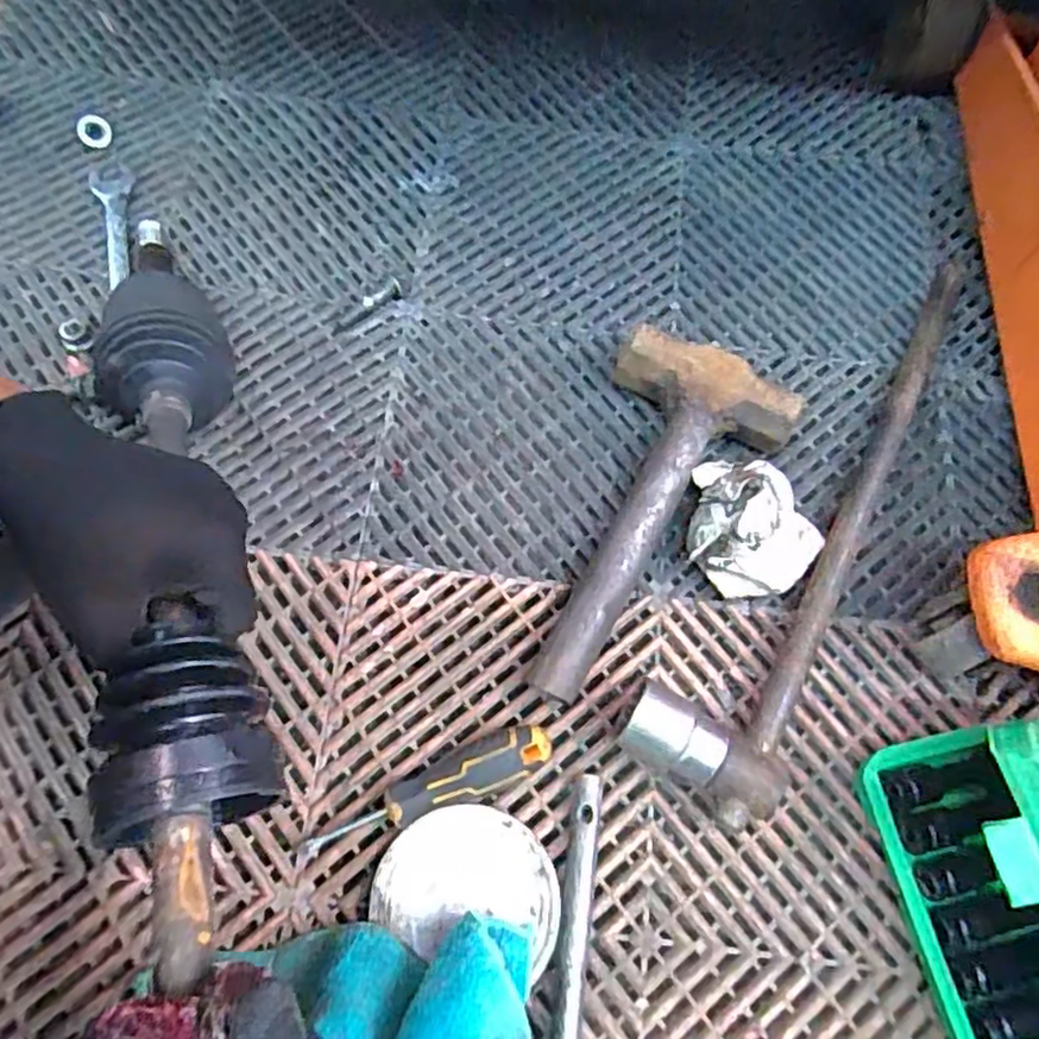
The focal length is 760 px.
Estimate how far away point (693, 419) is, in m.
0.464
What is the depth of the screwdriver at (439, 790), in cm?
43.8
